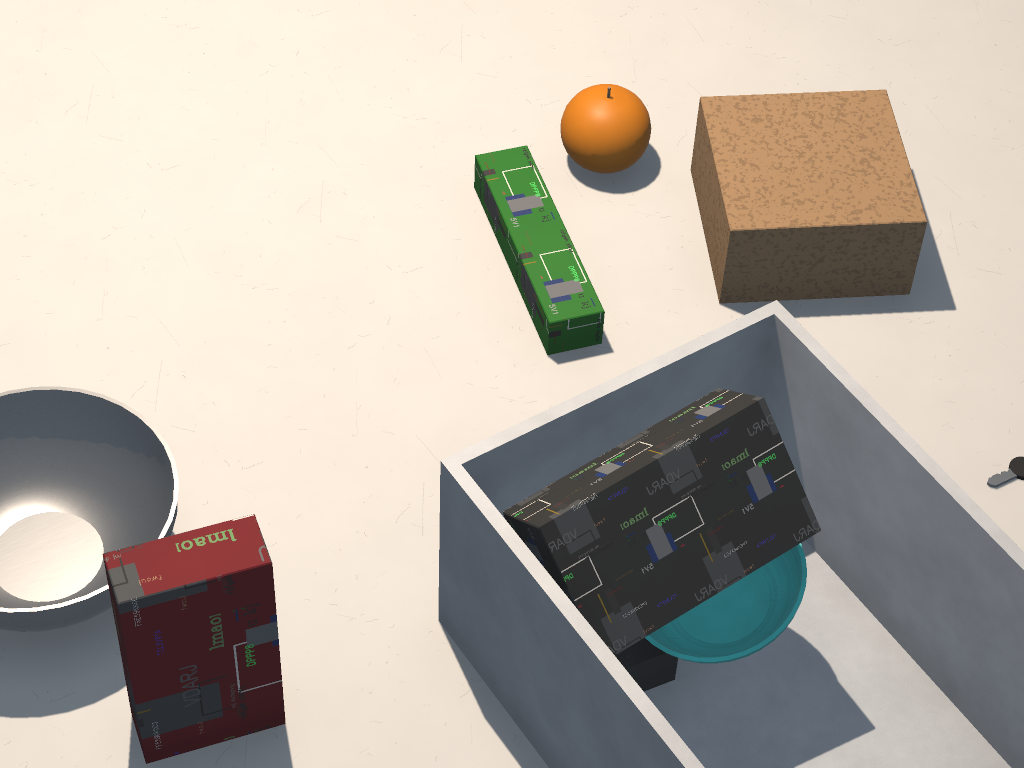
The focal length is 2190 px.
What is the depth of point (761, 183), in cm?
164.2
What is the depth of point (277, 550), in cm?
150.2
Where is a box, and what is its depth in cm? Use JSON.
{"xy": [669, 516], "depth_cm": 132.0}
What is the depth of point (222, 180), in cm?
174.0
